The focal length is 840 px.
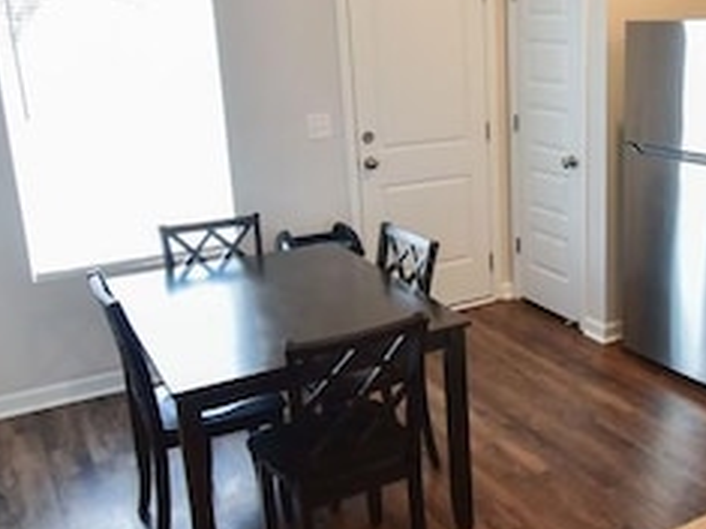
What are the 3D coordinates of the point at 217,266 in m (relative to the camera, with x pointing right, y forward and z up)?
(-0.49, 3.57, 0.00)

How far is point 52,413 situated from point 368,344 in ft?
7.57

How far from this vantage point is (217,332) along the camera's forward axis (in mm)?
2791

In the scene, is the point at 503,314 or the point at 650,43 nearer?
the point at 650,43

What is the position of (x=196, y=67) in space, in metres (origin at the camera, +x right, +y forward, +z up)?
(-0.69, 4.24, 0.94)

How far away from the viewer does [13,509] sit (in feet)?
11.2

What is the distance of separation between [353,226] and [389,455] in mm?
2238

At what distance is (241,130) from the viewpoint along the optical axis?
4.35 m

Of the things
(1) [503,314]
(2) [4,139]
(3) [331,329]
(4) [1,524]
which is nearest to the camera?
(3) [331,329]

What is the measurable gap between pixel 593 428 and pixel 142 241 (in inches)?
89.9

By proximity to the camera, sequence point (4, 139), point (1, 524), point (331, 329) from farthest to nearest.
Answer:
point (4, 139), point (1, 524), point (331, 329)

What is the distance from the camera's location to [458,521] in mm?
2858

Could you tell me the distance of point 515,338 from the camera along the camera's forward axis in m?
4.46

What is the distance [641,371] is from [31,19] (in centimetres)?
313

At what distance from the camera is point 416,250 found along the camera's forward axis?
10.6ft

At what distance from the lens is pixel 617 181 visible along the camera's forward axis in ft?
13.4

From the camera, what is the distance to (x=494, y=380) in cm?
398

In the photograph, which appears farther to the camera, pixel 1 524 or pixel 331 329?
pixel 1 524

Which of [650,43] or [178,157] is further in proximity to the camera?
[178,157]

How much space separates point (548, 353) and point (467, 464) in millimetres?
1559

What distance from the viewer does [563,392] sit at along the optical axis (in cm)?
378

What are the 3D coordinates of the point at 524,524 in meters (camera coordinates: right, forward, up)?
(0.60, 2.87, -0.89)

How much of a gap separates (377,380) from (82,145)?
2234mm
